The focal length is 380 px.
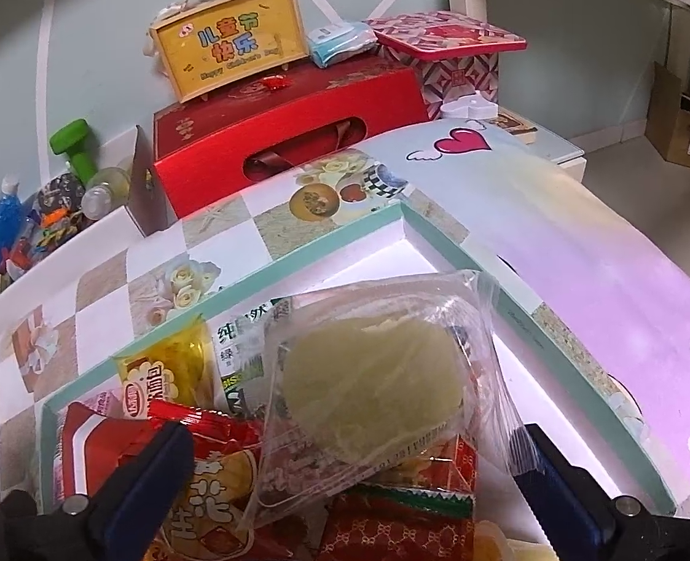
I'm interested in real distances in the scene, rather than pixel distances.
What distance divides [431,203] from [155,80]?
0.519m

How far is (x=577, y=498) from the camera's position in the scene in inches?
2.44

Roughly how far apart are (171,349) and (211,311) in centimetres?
4.2

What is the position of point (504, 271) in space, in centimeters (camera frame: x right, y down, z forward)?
(8.3, -0.6, 18.5)

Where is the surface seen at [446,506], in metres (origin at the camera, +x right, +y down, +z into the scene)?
(0.037, 0.082, 0.117)

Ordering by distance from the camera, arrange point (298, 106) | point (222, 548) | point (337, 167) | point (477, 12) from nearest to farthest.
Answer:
point (222, 548)
point (337, 167)
point (298, 106)
point (477, 12)

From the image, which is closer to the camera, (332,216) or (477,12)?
(332,216)

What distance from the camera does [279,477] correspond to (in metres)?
0.111

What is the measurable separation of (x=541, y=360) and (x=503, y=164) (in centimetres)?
20.0

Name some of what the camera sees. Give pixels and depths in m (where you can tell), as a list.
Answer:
- mint-rimmed tray [471, 249]: 0.199 m
- pale round pastry [379, 372]
- red packets [391, 557]: 0.110 m

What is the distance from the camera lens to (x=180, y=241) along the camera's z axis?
310mm

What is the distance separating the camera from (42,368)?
0.248m

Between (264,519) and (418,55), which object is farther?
(418,55)

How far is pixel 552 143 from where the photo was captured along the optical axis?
0.462m

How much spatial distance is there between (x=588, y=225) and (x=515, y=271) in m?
0.083

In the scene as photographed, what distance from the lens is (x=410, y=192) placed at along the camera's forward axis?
0.282m

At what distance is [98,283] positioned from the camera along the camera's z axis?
0.297 meters

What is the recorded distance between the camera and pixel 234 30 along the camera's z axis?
1.406 feet
